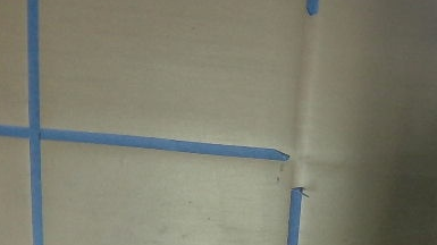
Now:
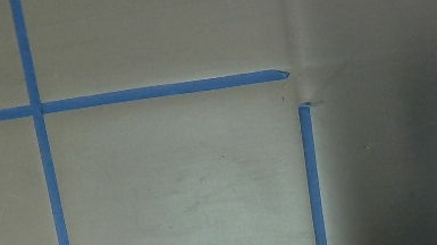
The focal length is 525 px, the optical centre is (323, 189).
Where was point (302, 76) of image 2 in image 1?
[301, 162]
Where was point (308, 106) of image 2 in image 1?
[301, 190]
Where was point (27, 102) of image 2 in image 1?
[27, 124]
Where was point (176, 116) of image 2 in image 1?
[172, 172]
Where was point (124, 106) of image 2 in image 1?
[122, 150]
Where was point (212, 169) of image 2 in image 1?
[197, 229]
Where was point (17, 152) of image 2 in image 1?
[8, 171]
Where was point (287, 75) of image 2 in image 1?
[287, 157]
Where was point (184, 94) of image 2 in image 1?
[184, 153]
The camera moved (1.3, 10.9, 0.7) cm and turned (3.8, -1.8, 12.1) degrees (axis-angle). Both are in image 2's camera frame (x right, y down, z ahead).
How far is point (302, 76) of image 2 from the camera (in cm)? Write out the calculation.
Match in image 1: (301, 162)
Lens distortion: small
With the camera's turn undone = (301, 162) rotated by (-3.8, 1.8, -12.1) degrees = (316, 200)
Shift in y = 200 - 76 = 124 px
Pixels from centre = 200 - 189 = 11 px
Depth = (focal length · move down - pixels from centre · move ahead) / shift = (525 · 10.9 - 11 · 0.7) / 124 = (5722.5 - 7.7) / 124 = 5714.8 / 124 = 46.1 cm
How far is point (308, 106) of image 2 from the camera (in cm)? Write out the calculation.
Match in image 1: (301, 190)
Lens distortion: small
With the camera's turn undone = (301, 190) rotated by (-3.8, 1.8, -12.1) degrees = (322, 227)
Shift in y = 227 - 106 = 121 px
Pixels from centre = 227 - 189 = 38 px
Depth = (focal length · move down - pixels from centre · move ahead) / shift = (525 · 10.9 - 38 · 0.7) / 121 = (5722.5 - 26.6) / 121 = 5695.9 / 121 = 47.1 cm
